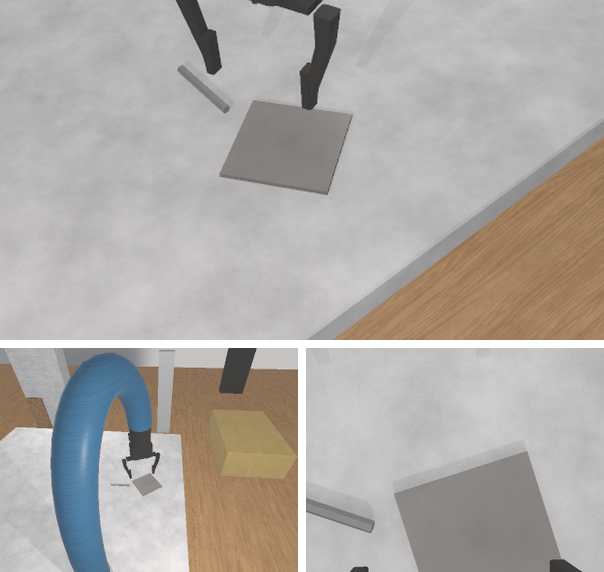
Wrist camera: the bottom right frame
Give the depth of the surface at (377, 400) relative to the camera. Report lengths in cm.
19.4 cm

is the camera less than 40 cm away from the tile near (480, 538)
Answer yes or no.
Yes

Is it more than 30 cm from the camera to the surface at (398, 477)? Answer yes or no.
No

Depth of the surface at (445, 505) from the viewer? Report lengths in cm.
19.1 cm

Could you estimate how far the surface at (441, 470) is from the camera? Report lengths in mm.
196 mm

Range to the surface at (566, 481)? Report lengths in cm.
20.1 cm

